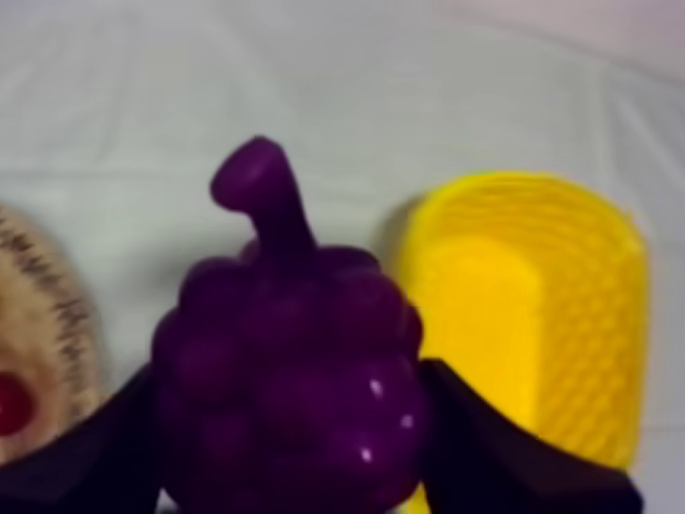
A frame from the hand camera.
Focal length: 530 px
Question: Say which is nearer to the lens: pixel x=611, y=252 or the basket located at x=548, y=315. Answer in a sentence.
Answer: Of pixel x=611, y=252 and the basket located at x=548, y=315, nearest the camera position is pixel x=611, y=252.

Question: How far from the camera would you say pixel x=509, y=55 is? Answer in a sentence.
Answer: The camera's distance to pixel x=509, y=55 comes out to 44.9cm.

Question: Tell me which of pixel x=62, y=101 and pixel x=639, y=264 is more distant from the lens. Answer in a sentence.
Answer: Checking pixel x=62, y=101 against pixel x=639, y=264, the farther from the camera turns out to be pixel x=62, y=101.

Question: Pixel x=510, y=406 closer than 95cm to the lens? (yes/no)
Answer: yes

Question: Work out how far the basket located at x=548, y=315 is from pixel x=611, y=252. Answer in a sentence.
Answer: The vector from the basket located at x=548, y=315 to pixel x=611, y=252 has a length of 7.8cm.

